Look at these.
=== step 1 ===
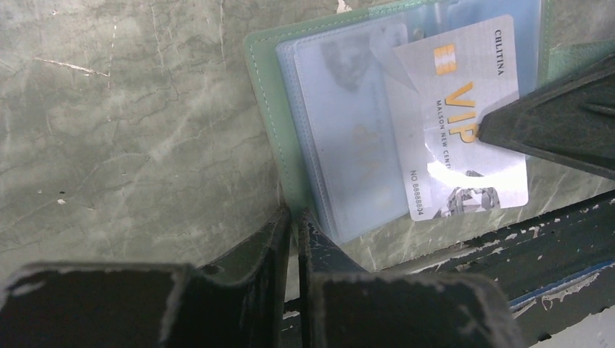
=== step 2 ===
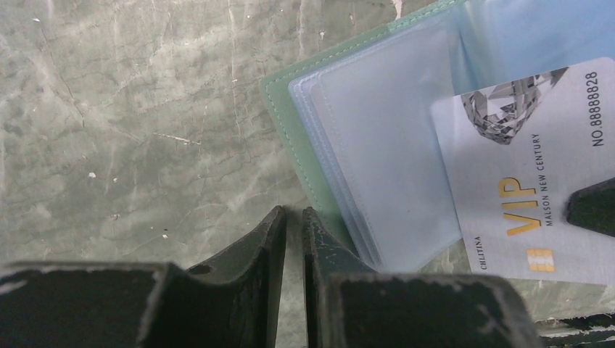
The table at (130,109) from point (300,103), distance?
Between the table at (130,109) and point (300,103), the distance is 7.8 cm.
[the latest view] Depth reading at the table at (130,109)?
In camera coordinates, the table at (130,109) has a depth of 14.0 cm.
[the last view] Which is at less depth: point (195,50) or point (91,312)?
Of point (91,312) and point (195,50), the one nearer the lens is point (91,312).
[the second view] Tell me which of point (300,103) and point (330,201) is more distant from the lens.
Comparing point (300,103) with point (330,201), the object at greater depth is point (330,201).
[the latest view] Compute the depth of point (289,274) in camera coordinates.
The range from the camera to point (289,274) is 16.2 cm.
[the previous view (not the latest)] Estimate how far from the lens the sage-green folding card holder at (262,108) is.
The sage-green folding card holder at (262,108) appears at a camera distance of 13.4 cm.
